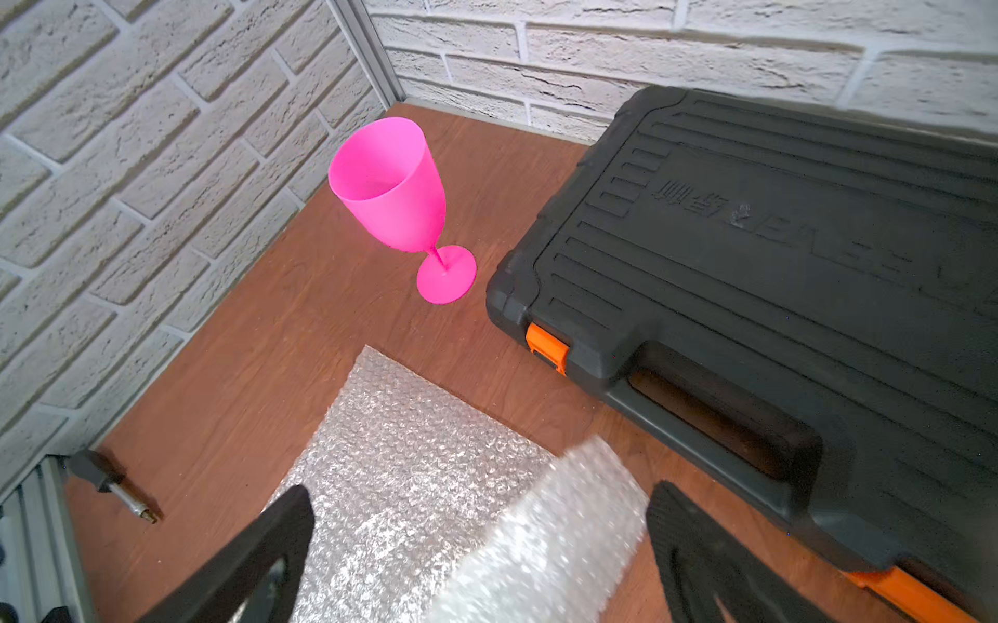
[request] Is 40 cm more than the distance from the fingertips to the black case at pixel x=760, y=252?
[reply] yes
[request] can u tell if the bubble wrap sheet at pixel x=410, y=468 is left or right of gripper
Tell me briefly.
[reply] Confirmed: left.
[request] Compute the depth of the bubble wrap sheet at pixel x=410, y=468 in camera coordinates. Use centimeters. Tell me briefly.
[reply] Depth: 32.2 cm.
[request] sideways offset the hot-pink plastic stemmed goblet at pixel x=382, y=167 vs gripper
Use centimeters. Tell me briefly.
[reply] Should be 9.5 cm to the left.
